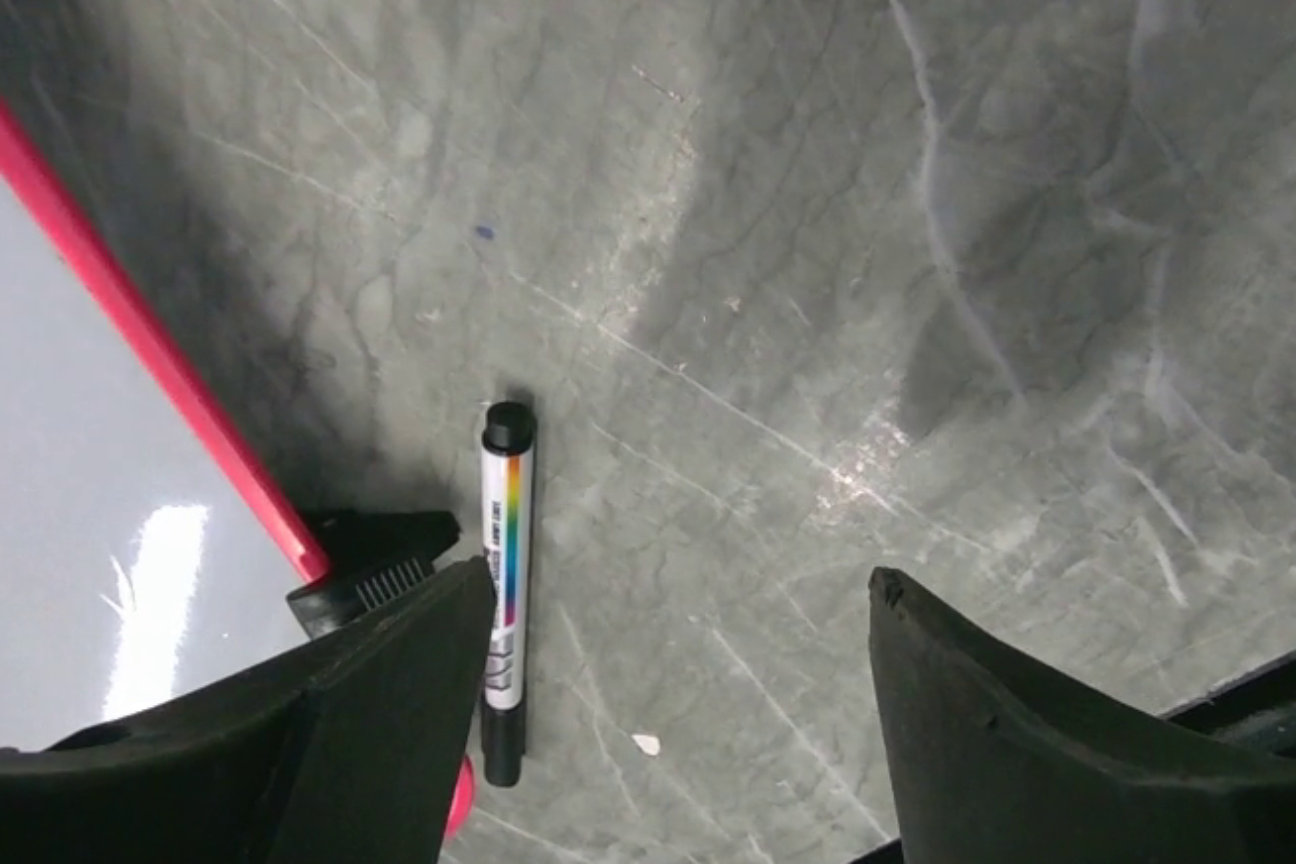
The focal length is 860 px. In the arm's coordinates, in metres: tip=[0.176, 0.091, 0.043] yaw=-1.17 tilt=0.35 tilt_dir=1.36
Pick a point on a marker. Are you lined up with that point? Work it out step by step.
Marker: at (510, 421)
Going straight down, the gripper lands at: (734, 456)
Offset right in the image ~ -0.046 m
Offset up in the image ~ 0.004 m
Image right, in the arm's axes = (cos(yaw), sin(yaw)) = (cos(-1.17), sin(-1.17)) = (0.390, -0.921)
Image up, in the arm's axes = (-sin(yaw), cos(yaw)) = (0.921, 0.390)
Move = offset right * image right + offset up * image up = -0.046 * (0.390, -0.921) + 0.004 * (0.921, 0.390) = (-0.014, 0.044) m
New position = tip + move = (0.176, 0.091) + (-0.014, 0.044) = (0.162, 0.135) m
Distance to move = sqrt((-0.014)**2 + 0.044**2) = 0.046 m
Lined up (within 0.02 m)? 0.046 >= 0.02, so no
